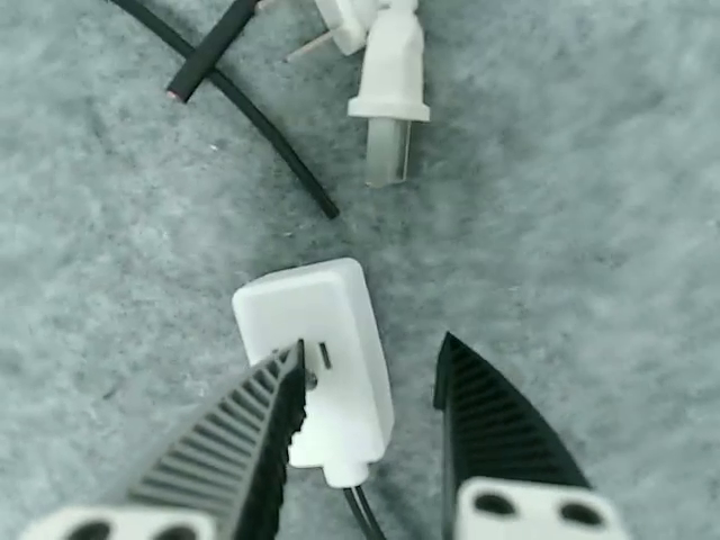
The actual distance between the spot at (64, 326) and the spot at (23, 216) is close to 29 millimeters.
Along the camera's viewing axis, the spot at (366, 357) is 116 millimeters out.
Going straight from the spot at (316, 441) to the spot at (559, 334) covers 63 millimeters.
The z-distance from the camera to the spot at (608, 116) is 109 millimeters.
The spot at (586, 282) has a depth from the camera of 119 millimeters.
From where the picture was taken, the spot at (23, 216) is about 123 millimeters away.
